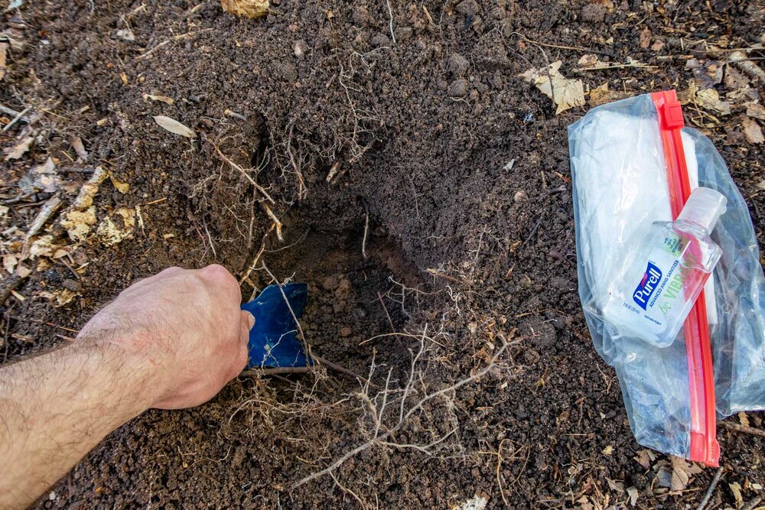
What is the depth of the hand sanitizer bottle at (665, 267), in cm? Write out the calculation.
Edge pixels: (713, 189), (628, 335)
Physical span ~ 8.8 cm
Span in the image = sqrt((713 - 628)**2 + (335 - 189)**2) = 169 px
Focal length ~ 580 px
Distance = focal length * physical span / span in the image = 580 * 8.8 / 169 = 30.2 cm
